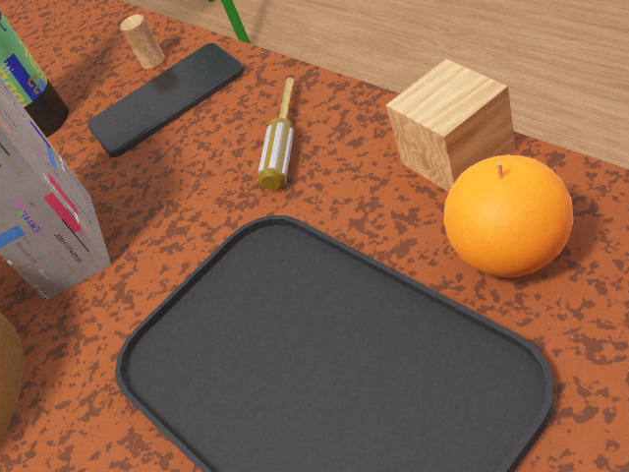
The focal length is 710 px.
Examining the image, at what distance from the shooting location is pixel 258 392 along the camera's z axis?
1.414ft

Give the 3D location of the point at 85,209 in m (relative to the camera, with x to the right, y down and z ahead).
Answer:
(-0.184, -0.021, 0.565)

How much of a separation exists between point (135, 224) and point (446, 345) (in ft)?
0.922

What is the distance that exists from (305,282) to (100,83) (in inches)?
15.32

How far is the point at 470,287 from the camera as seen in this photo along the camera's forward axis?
0.440 metres

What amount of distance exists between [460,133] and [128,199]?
28.8cm

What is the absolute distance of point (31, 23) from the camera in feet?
2.908

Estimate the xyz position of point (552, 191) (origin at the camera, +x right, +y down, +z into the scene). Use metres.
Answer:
(0.130, -0.024, 0.396)

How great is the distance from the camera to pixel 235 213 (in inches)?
21.46

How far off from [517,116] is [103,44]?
965 mm

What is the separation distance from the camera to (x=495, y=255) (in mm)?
399

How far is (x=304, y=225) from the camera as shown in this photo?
501 mm

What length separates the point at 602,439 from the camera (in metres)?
0.360

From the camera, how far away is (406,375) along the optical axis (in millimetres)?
410

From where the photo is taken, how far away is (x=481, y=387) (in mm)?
392

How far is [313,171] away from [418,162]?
0.286ft

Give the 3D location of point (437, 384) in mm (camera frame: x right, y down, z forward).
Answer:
(69, 83, 401)

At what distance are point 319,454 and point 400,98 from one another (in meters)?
0.239
